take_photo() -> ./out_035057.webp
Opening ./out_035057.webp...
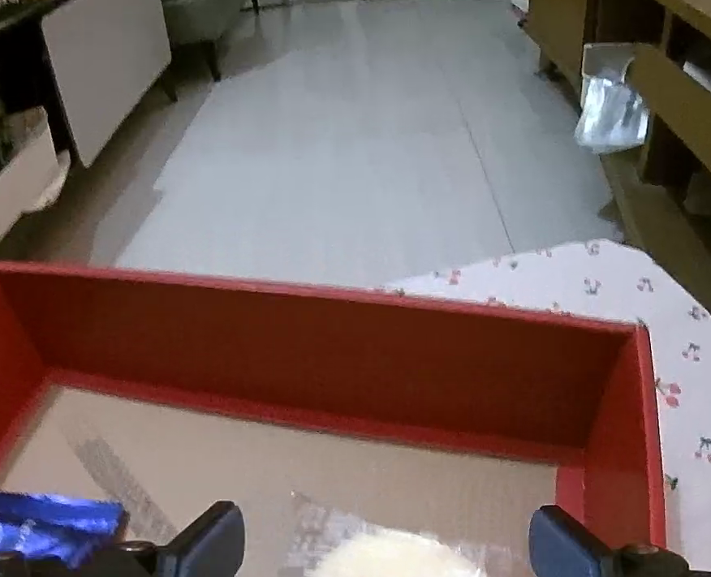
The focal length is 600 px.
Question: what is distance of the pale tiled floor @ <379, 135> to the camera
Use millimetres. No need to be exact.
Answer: 1123 millimetres

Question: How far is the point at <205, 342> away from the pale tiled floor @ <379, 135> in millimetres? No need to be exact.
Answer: 941 millimetres

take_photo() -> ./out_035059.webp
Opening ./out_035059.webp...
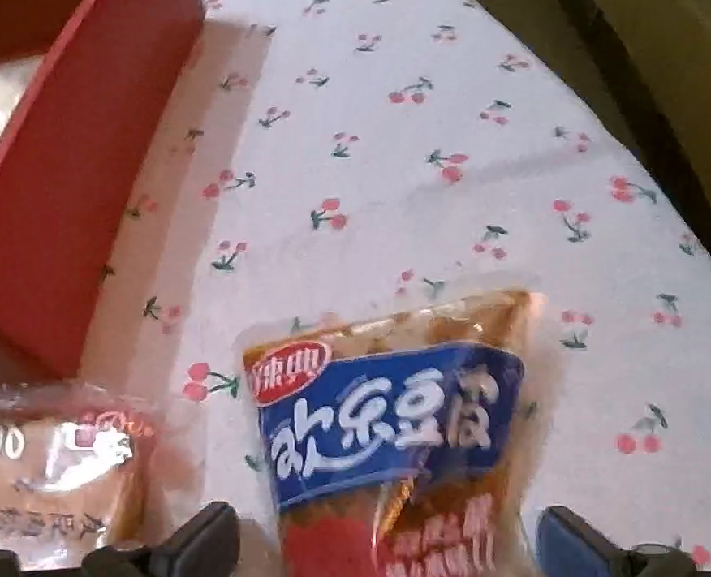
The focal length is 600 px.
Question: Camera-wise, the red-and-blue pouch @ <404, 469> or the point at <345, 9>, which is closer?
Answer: the red-and-blue pouch @ <404, 469>

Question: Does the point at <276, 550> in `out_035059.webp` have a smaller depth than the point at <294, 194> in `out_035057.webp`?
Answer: yep

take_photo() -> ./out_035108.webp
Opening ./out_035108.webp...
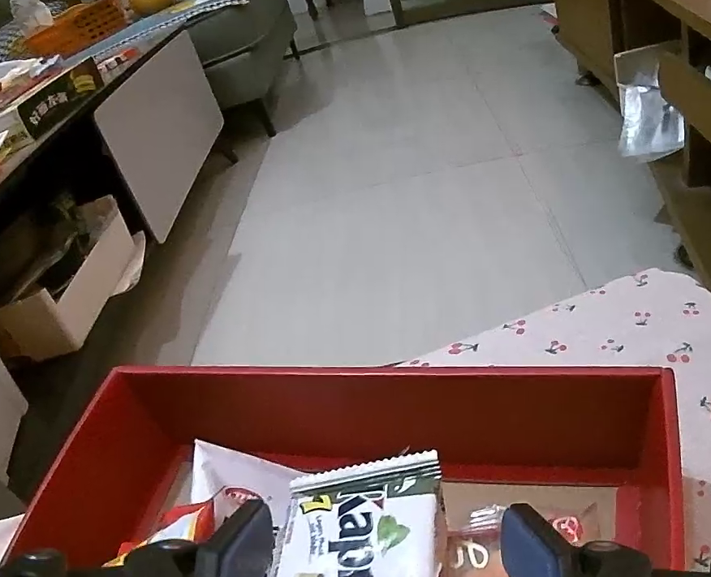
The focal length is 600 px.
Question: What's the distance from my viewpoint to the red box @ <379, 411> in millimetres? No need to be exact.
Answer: 267 millimetres

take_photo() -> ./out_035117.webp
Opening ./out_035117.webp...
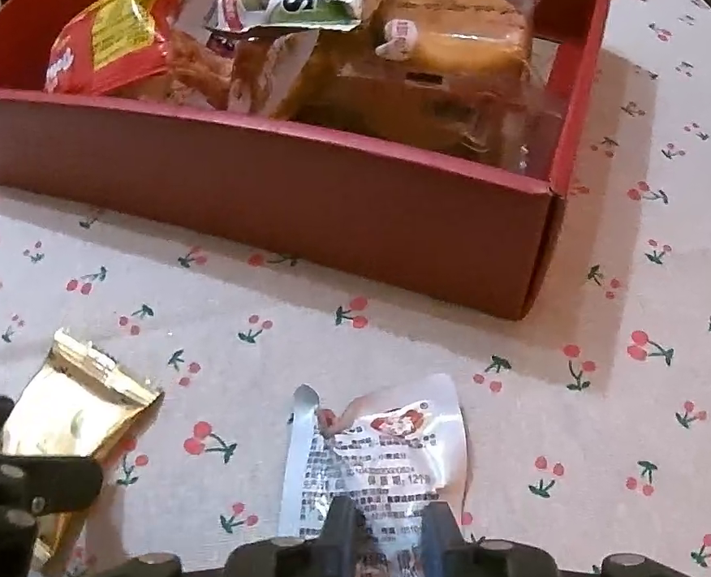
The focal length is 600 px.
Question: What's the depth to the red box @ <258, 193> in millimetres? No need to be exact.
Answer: 198 millimetres

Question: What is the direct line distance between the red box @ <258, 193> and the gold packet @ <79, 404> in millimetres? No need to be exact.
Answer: 96 millimetres

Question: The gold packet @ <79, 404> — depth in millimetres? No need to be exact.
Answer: 195 millimetres

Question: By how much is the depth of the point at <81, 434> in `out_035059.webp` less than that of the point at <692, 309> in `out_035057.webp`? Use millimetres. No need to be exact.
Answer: 144 millimetres

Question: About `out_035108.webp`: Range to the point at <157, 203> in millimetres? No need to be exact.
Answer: 1019 millimetres

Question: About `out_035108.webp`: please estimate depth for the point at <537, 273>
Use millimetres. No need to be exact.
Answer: 832 millimetres

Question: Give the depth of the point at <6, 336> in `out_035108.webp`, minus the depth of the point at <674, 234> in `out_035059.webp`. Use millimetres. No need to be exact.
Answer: 544 millimetres

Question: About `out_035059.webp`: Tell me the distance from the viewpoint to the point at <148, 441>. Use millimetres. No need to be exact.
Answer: 154 millimetres

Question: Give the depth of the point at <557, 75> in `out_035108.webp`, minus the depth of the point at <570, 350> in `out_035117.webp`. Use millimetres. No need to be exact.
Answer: 1249 millimetres

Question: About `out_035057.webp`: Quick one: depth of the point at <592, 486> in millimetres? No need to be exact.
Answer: 198 millimetres

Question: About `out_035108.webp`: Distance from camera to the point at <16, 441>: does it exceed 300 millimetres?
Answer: yep

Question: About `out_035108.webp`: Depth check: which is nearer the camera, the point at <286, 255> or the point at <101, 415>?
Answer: the point at <101, 415>

